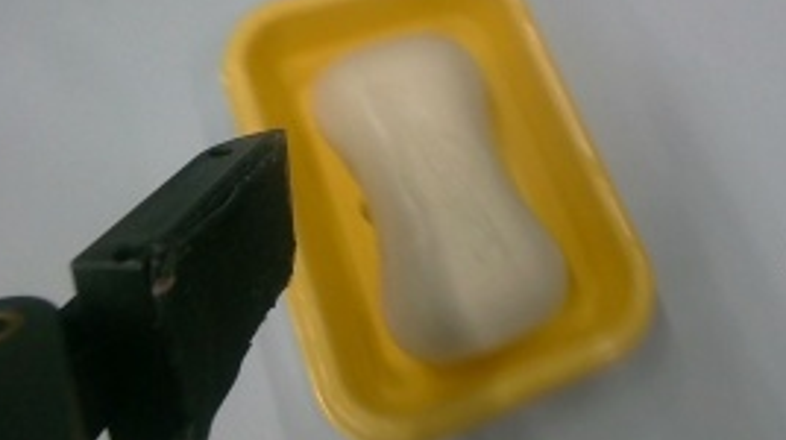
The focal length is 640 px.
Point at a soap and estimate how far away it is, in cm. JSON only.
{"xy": [473, 268], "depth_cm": 16.3}
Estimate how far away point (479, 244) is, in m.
0.165
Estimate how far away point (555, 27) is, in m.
0.244
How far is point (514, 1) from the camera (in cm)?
20.1
